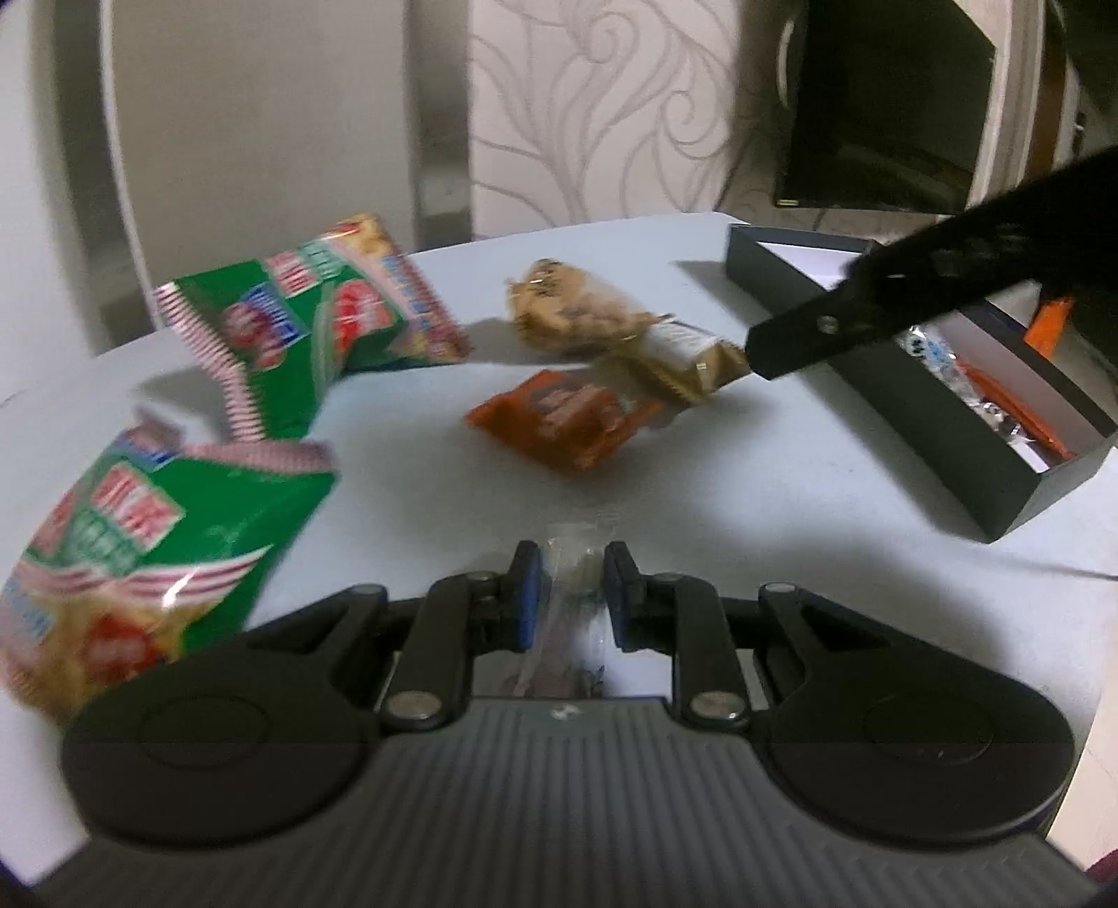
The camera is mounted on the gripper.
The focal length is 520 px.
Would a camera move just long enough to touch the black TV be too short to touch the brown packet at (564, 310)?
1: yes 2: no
2: no
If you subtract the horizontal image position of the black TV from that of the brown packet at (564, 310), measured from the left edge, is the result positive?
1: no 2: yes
1: no
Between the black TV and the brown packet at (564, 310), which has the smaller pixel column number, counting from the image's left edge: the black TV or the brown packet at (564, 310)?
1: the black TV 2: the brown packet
2: the brown packet
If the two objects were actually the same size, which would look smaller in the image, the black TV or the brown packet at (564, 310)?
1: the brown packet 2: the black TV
2: the black TV
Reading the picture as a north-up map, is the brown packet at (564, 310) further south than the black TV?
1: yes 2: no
1: yes
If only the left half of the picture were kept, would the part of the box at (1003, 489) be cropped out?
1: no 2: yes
2: yes
